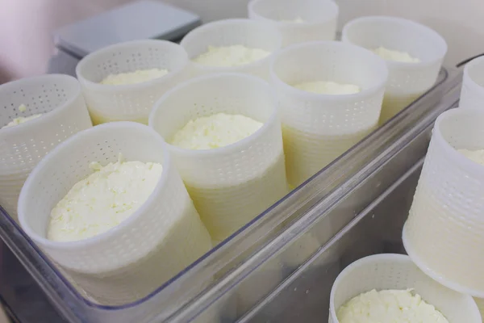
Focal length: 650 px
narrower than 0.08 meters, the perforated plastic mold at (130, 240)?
Nope.

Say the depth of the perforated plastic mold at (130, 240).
0.403 meters.

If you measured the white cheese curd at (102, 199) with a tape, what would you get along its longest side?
0.091 meters.

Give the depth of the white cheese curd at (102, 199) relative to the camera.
0.443 meters.

